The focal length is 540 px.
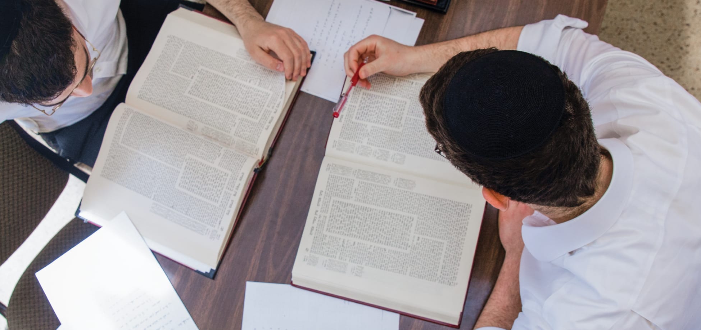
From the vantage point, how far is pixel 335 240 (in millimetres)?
1086

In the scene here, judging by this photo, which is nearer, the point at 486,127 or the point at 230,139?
the point at 486,127

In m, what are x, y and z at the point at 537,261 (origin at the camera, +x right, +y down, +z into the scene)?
(0.34, 0.18, 1.04)

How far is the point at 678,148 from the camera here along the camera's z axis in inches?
37.5

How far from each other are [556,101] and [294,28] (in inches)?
26.1

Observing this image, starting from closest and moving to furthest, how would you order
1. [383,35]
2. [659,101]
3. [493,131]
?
1. [493,131]
2. [659,101]
3. [383,35]

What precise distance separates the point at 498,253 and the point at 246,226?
51cm

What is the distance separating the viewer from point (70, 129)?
1.44 meters

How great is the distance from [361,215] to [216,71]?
459mm

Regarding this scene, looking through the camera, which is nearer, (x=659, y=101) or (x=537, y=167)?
(x=537, y=167)

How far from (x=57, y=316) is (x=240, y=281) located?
435 mm

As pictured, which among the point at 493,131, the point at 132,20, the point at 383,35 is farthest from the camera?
the point at 132,20

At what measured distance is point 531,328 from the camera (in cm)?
96

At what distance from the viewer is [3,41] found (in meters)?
0.90

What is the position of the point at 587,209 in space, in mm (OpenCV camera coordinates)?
(392, 74, 951)

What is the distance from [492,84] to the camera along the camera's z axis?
78 centimetres

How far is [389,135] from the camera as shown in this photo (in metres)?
1.14

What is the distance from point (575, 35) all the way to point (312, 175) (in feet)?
2.03

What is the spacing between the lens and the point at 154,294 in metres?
1.08

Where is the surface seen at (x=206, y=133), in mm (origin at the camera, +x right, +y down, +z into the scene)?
(-313, -67, 1150)

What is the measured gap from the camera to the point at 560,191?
0.84 m

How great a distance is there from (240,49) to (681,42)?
1.80m

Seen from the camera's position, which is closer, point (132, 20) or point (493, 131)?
point (493, 131)
